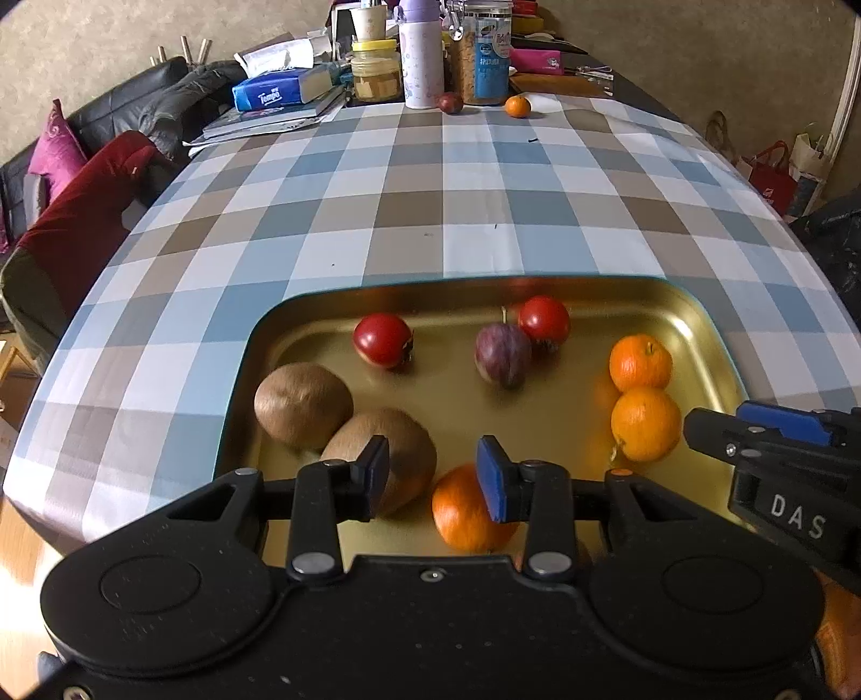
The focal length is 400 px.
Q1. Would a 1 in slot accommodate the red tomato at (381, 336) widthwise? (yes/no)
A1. No

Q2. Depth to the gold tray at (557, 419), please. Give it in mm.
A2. Approx. 230 mm

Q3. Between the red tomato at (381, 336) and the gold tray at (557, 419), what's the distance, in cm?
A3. Approx. 11.7 cm

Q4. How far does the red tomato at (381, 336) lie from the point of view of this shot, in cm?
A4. Approx. 24.1 cm

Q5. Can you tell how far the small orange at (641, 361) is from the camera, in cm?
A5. Approx. 21.7 cm

